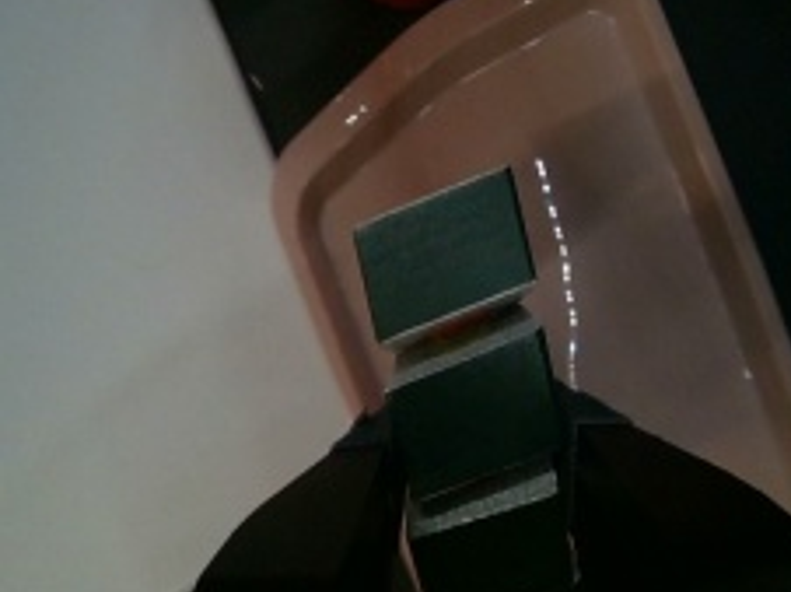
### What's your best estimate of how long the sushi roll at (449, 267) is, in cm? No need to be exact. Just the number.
3

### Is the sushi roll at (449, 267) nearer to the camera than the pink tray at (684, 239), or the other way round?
sushi roll

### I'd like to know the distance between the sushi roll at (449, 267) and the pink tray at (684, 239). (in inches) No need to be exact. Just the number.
5

